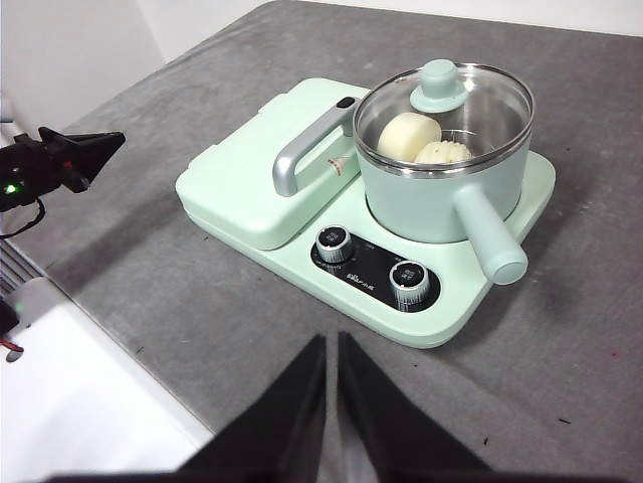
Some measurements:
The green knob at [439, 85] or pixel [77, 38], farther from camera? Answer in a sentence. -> When the green knob at [439, 85] and pixel [77, 38] are compared by camera distance, the farther is pixel [77, 38].
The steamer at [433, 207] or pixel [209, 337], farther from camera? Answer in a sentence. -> When the steamer at [433, 207] and pixel [209, 337] are compared by camera distance, the farther is pixel [209, 337].
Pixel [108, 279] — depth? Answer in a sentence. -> The distance between the lens and pixel [108, 279] is 55.3 centimeters.
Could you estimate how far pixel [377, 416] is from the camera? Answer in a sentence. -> Pixel [377, 416] is at a depth of 8.0 centimeters.
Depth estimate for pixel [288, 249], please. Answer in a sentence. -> Pixel [288, 249] has a depth from the camera of 45.4 centimeters.
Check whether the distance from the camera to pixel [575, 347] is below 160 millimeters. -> Nope
